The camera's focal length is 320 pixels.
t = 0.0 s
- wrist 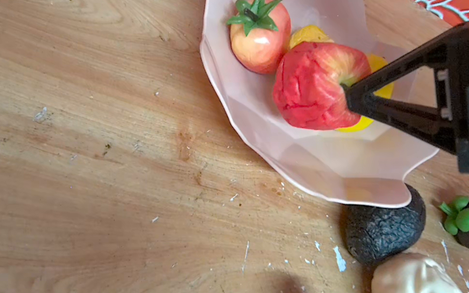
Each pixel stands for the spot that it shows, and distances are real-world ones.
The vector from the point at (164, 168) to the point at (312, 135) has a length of 15 cm.
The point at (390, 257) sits 27 cm from the camera.
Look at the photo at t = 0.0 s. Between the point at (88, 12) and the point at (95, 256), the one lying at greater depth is the point at (88, 12).
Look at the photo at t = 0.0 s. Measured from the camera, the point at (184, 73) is 29 cm away.
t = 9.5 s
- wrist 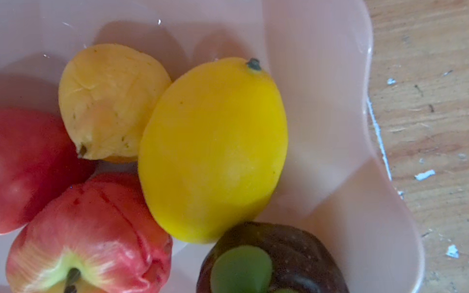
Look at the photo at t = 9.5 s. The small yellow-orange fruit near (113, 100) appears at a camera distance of 14 cm.
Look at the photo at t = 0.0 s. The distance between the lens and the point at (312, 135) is 32 cm.
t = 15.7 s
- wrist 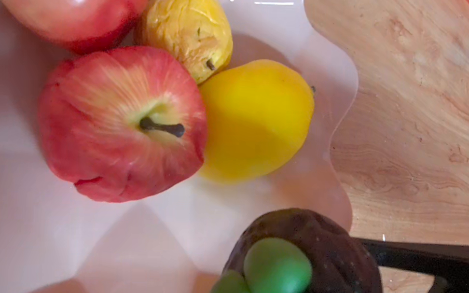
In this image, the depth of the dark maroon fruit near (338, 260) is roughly 11 cm.
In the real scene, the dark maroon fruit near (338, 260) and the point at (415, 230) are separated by 38 cm, point to point.
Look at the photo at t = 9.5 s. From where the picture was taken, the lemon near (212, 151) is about 12 cm away.
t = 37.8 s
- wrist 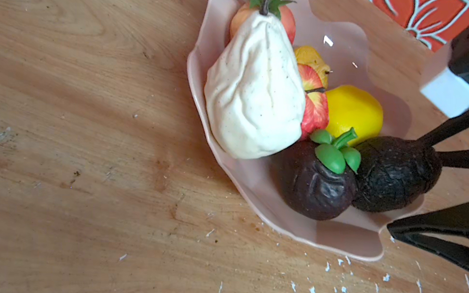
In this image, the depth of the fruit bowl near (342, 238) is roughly 25 cm.
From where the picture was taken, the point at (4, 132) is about 20 cm away.
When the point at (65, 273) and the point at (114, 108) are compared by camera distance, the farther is the point at (114, 108).
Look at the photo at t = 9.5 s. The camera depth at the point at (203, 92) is 13 cm.
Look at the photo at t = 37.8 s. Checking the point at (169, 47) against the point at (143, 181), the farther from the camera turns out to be the point at (169, 47).
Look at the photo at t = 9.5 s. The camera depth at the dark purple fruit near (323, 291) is 10 cm.
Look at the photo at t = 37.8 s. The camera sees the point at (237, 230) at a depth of 27 cm.
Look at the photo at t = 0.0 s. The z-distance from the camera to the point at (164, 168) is 25 cm.
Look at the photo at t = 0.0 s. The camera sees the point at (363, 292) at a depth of 28 cm.
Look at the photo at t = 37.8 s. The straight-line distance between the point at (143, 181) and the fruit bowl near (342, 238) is 16 cm.
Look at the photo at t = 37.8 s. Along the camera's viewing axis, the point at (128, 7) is 29 cm out.
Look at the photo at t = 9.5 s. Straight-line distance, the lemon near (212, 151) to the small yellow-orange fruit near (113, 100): 5 cm.
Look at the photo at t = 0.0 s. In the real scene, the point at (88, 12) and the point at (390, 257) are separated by 32 cm, point to point.
